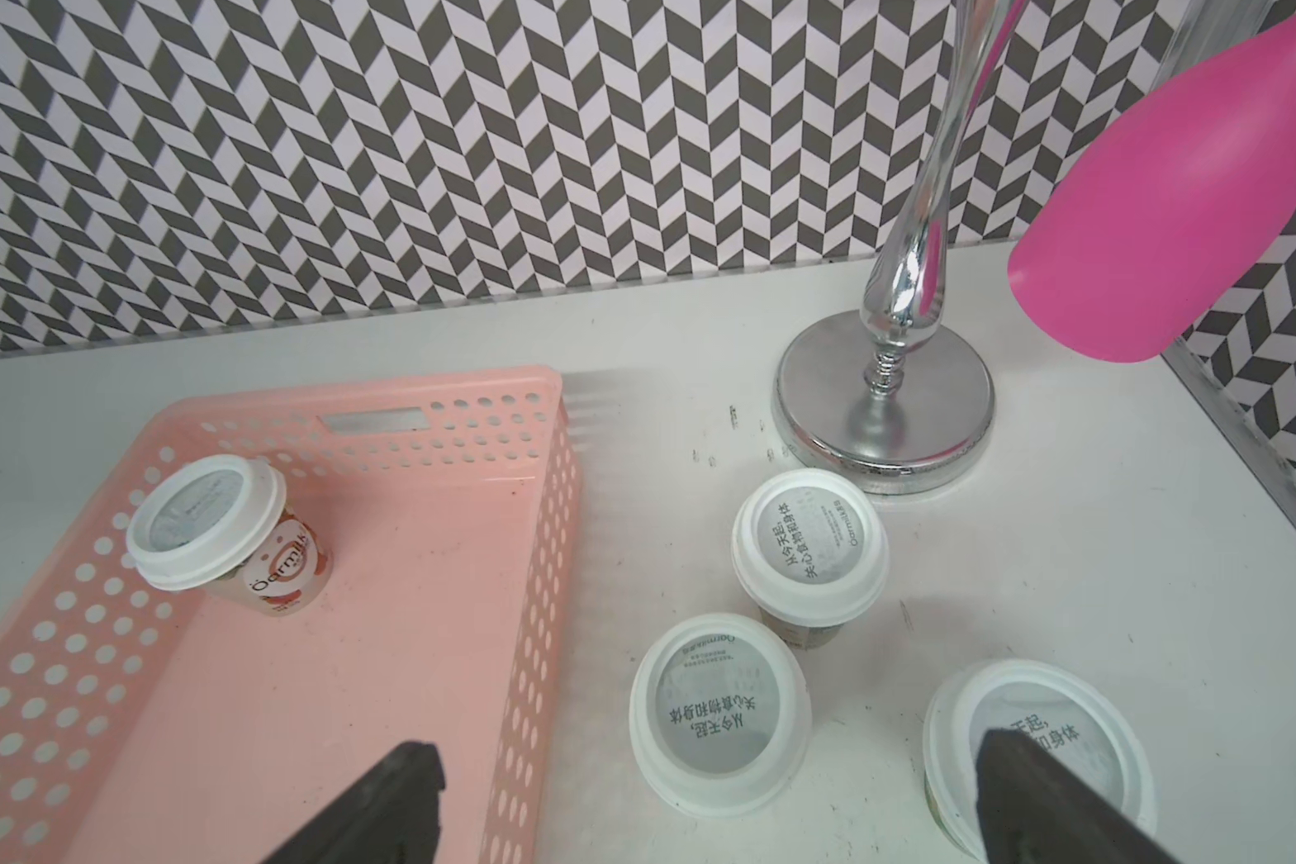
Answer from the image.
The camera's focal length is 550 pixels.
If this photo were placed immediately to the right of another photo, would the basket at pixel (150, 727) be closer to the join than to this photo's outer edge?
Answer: Yes.
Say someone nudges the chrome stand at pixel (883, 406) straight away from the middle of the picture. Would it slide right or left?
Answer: Right.
